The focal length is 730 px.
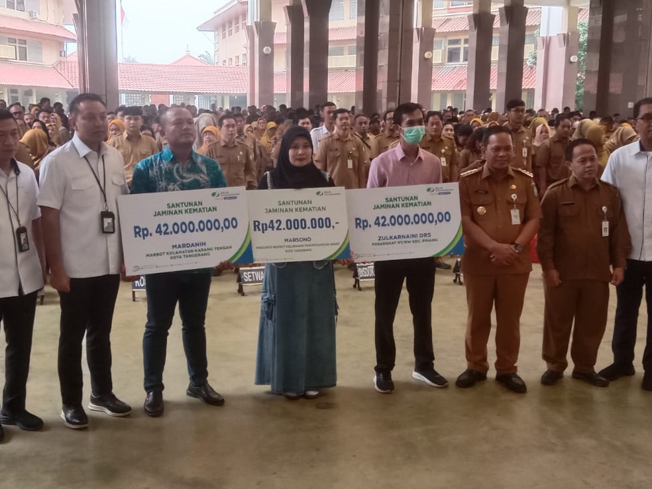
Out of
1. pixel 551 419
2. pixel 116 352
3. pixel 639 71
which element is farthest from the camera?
pixel 639 71

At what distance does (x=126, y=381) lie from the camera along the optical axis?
4.79 metres

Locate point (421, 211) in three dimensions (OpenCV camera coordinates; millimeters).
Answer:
(588, -201, 4486)

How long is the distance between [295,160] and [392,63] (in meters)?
17.0

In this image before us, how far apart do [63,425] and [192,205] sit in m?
1.43

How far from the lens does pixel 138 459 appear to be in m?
3.67

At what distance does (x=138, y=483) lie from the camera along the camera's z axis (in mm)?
3412

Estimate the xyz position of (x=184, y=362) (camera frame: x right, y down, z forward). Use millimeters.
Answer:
(-1017, 845, 5229)

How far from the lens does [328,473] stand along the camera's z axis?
11.7 feet

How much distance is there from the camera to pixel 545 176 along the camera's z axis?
9307 mm

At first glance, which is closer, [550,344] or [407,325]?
[550,344]

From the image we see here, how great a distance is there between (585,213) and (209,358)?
2783mm

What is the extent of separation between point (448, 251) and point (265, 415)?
1.48 meters

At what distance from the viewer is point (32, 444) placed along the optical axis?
382cm

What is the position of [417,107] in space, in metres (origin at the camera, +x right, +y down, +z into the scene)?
(0.61, -0.92, 4.91)

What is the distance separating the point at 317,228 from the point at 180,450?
4.79ft

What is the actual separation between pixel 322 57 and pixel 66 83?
25.2 m

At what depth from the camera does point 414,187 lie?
4.47 metres

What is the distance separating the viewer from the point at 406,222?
4473 mm

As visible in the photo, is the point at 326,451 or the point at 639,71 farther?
the point at 639,71

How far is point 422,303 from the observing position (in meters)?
4.67

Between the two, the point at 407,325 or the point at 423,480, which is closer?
the point at 423,480

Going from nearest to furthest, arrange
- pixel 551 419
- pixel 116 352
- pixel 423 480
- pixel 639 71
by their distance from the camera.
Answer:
pixel 423 480 < pixel 551 419 < pixel 116 352 < pixel 639 71
